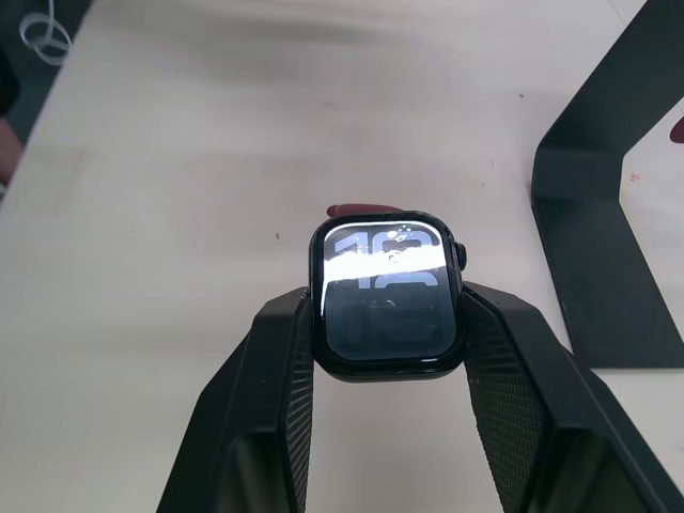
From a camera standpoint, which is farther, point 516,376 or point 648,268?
point 648,268

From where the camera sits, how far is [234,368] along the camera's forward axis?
66 mm

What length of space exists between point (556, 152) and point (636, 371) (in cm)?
12.3

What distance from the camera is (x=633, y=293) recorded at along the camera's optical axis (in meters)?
0.218

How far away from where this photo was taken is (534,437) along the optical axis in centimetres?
5.9

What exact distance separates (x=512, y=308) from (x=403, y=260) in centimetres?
2.7

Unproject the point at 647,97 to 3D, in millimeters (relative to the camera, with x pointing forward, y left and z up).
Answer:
(207, -154, 79)

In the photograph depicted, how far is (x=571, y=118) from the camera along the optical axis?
218 mm

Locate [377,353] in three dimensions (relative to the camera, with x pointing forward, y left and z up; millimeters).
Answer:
(88, -8, -21)

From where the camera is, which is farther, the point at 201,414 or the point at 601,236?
the point at 601,236

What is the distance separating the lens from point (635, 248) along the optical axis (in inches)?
9.18

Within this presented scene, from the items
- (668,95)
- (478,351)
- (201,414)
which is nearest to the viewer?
(201,414)

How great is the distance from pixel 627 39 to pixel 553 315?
12.9 centimetres

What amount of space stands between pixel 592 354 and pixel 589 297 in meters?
0.031

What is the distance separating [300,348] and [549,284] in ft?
0.601

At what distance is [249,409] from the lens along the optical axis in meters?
0.059

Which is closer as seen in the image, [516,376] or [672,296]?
[516,376]

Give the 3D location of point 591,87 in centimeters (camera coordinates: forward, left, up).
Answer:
(20.2, -12.3, 8.2)

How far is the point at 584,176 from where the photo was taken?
9.53 inches

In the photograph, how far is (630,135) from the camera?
0.231 meters

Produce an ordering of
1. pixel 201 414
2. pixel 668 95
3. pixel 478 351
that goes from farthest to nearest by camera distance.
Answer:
pixel 668 95, pixel 478 351, pixel 201 414

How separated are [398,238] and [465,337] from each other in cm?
2.7

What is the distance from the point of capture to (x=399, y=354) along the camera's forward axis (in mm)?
87
